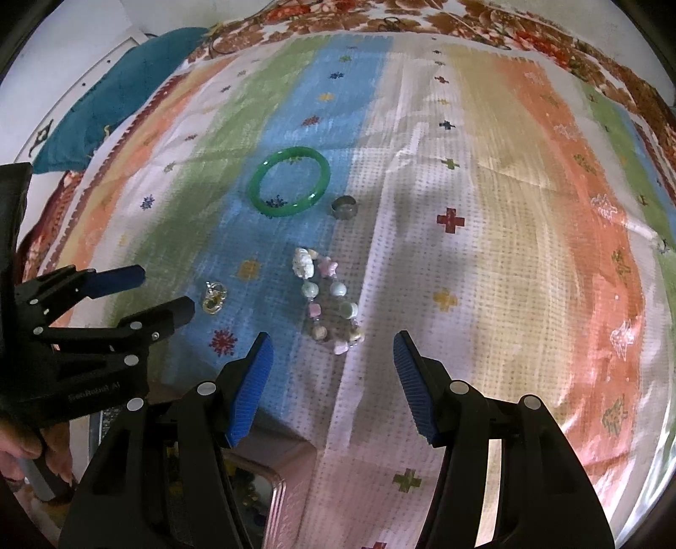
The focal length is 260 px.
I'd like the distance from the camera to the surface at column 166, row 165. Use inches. 10.7 in
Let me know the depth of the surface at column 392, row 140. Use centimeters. 20.9 cm
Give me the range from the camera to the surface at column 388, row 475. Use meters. 0.117 m
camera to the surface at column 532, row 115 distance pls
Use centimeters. 20.7 cm
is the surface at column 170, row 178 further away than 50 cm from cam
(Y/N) N
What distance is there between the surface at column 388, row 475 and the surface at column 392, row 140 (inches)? 10.1 in
